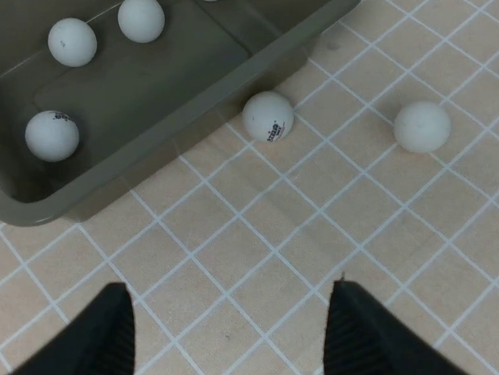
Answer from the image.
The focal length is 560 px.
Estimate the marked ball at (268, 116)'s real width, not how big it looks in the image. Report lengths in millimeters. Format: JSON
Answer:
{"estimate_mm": 40}
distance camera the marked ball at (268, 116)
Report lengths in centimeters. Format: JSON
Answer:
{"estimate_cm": 42.0}
